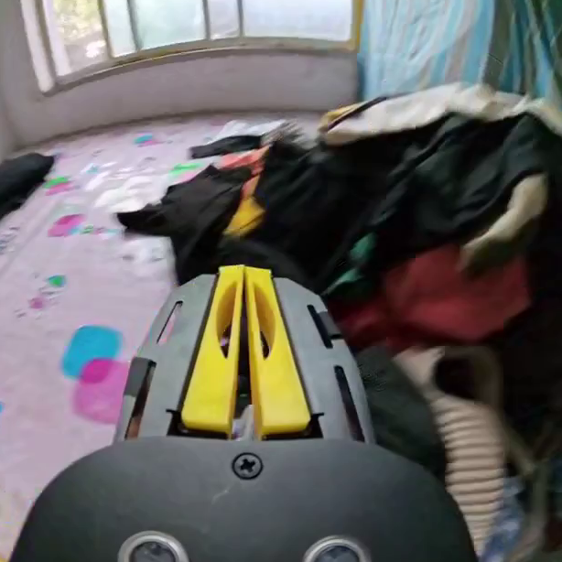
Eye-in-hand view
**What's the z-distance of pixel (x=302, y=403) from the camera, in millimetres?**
Roughly 65 mm from the viewpoint.

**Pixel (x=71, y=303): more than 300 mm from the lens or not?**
Yes.

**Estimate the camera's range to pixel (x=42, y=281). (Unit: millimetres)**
That's 463 mm.

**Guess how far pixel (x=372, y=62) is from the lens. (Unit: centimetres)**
Looks like 108.3 cm.

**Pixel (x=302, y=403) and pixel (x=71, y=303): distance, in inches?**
They're about 22.9 in apart.

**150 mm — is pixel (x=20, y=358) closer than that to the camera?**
No.

